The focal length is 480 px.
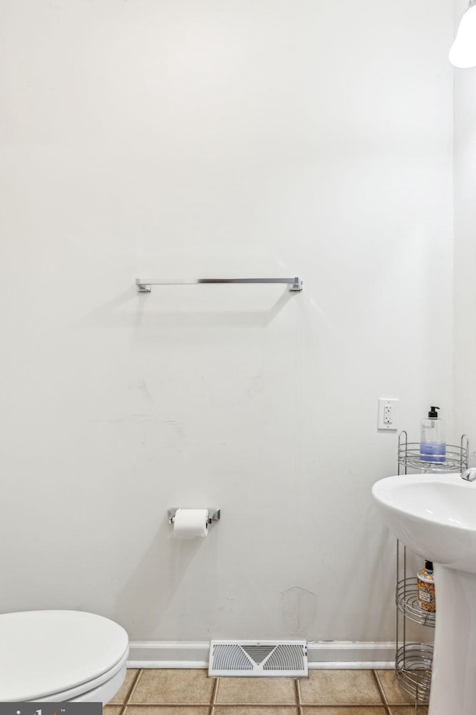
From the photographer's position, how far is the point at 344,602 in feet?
5.39

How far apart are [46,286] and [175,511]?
0.90 metres

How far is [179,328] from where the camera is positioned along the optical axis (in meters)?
1.66

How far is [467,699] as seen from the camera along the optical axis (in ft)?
3.68

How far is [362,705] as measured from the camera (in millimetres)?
1440

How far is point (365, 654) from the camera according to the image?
1622 mm

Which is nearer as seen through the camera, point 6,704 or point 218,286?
point 6,704

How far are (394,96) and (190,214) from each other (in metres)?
0.81

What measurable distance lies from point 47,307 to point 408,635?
1673 millimetres

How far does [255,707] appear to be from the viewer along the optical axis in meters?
1.43

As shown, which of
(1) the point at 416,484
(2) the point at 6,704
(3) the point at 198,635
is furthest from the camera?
(3) the point at 198,635

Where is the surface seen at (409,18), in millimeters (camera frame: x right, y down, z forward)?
(586, -1154, 1652)

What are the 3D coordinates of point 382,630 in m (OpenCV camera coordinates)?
(0.49, 0.93, 1.64)

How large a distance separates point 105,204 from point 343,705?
5.81 ft

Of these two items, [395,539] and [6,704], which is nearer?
[6,704]

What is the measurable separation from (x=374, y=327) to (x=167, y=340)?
0.71m

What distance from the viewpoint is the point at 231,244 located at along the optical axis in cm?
166

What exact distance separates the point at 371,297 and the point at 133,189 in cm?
90

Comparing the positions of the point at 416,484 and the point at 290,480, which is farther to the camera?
the point at 290,480

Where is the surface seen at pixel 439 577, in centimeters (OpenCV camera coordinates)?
(50, 54, 119)

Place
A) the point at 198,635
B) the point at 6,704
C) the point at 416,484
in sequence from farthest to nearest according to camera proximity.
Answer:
1. the point at 198,635
2. the point at 416,484
3. the point at 6,704

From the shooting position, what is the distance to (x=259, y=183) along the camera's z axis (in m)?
1.66

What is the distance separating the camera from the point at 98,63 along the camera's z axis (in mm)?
1665
